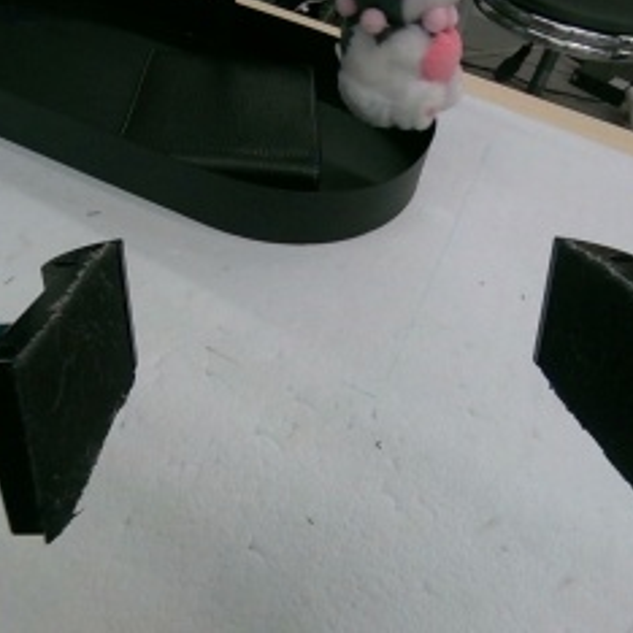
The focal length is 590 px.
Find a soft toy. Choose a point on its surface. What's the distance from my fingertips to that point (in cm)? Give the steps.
Where the fingertips would meet: at (334, 353), depth ≈ 11.2 cm
Soft toy: at (399, 79), depth ≈ 27.0 cm
Forward = object depth - fingertip depth = 27.0 - 11.2 = 15.8 cm
Right of the fingertips ≈ 4.3 cm
Down from the fingertips ≈ -11.4 cm
Straight-line distance = √(forward² + right² + down²) = √(15.8² + 4.3² + (-11.4)²) = 20.0 cm
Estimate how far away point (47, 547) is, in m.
0.166
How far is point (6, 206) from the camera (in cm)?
25.4
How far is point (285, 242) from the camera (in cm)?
26.2
